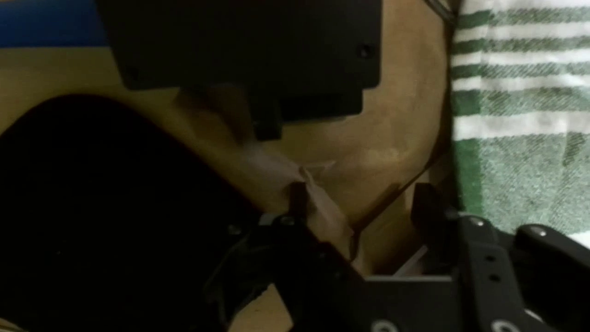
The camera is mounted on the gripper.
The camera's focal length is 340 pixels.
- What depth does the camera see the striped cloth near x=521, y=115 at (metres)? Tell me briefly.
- Somewhere near 0.160 metres.
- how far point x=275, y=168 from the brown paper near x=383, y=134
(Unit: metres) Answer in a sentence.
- It's about 0.056 metres.
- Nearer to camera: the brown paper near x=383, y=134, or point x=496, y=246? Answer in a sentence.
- Pretty sure it's point x=496, y=246.
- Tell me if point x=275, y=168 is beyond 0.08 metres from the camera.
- yes
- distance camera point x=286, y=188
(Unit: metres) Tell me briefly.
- Roughly 0.170 metres from the viewpoint.
